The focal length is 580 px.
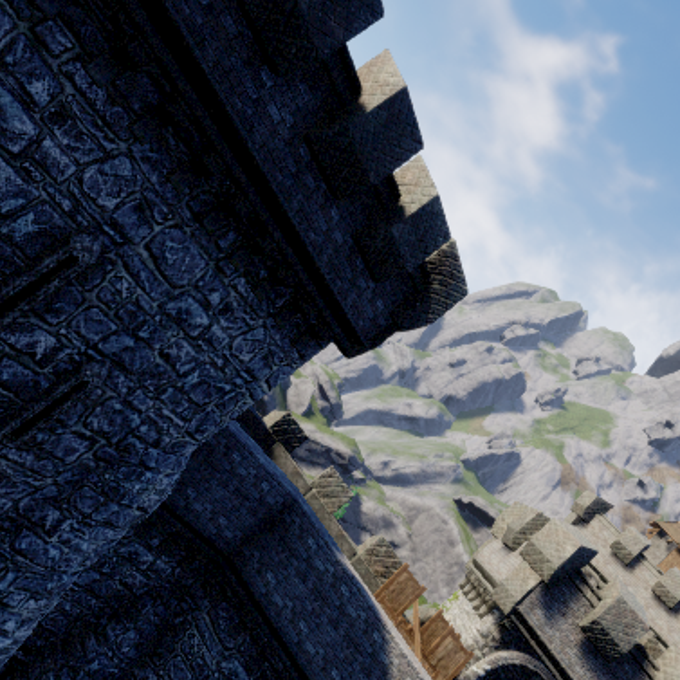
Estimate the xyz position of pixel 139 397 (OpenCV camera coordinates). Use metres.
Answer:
(-3.85, 1.01, 11.36)

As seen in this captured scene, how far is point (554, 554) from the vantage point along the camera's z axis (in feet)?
71.1

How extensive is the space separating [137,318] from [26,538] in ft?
16.8

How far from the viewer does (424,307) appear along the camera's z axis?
1320 centimetres

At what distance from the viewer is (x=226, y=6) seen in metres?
7.07

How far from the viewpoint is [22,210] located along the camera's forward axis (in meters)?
7.91

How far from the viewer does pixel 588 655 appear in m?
21.5

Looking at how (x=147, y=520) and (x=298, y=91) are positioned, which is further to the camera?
(x=147, y=520)

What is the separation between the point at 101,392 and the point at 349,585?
10.5 meters

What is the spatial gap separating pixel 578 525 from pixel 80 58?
41.9 m

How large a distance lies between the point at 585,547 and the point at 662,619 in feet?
67.4

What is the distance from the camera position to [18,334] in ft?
30.0

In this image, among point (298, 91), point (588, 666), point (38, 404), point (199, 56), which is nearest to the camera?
point (199, 56)

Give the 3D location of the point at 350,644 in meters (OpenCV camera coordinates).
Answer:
(0.30, 8.41, 17.79)

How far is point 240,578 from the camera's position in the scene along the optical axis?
18087mm

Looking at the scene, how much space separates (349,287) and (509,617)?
1566 centimetres

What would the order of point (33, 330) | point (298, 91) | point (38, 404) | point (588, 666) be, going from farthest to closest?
point (588, 666) → point (38, 404) → point (33, 330) → point (298, 91)

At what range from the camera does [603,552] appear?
39562 millimetres

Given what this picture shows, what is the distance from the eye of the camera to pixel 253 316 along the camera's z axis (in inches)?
457

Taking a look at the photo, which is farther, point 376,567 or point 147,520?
point 376,567

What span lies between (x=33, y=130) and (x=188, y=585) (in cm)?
1498

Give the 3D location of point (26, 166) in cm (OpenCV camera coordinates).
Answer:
(-427, -239, 756)
